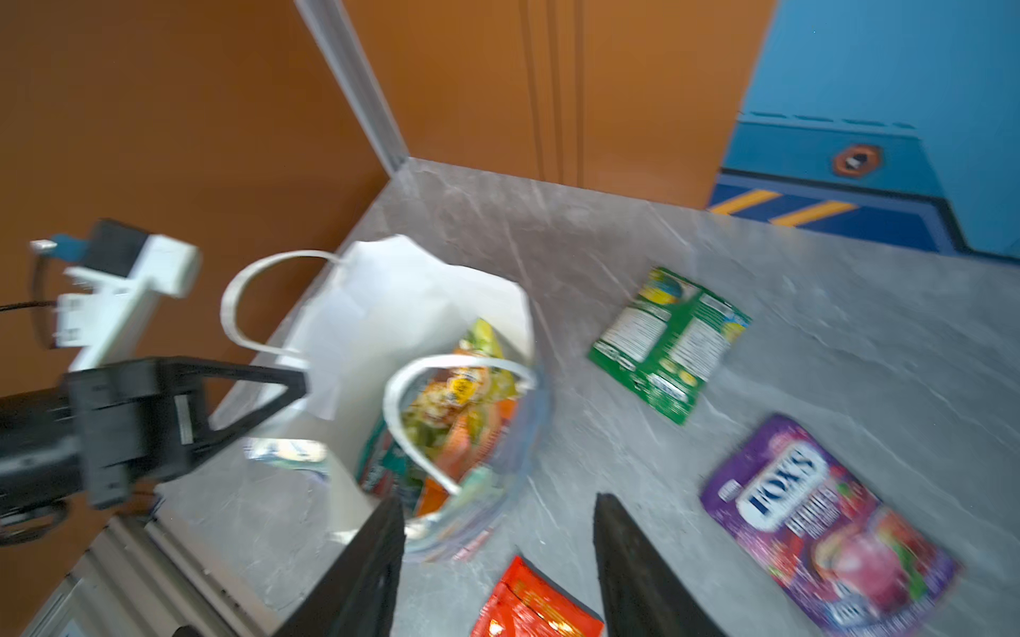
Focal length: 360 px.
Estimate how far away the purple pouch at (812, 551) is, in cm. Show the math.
Physical size ≈ 12.2 cm
Edge pixels: (782, 588), (867, 488)
Size in pixels = √((867 - 782)² + (588 - 488)²) = 131 px
Distance = focal length · physical size / size in pixels = 360 · 12.2 / 131 = 33.5 cm
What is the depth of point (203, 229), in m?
0.523
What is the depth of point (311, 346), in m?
0.278
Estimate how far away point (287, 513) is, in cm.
47.0
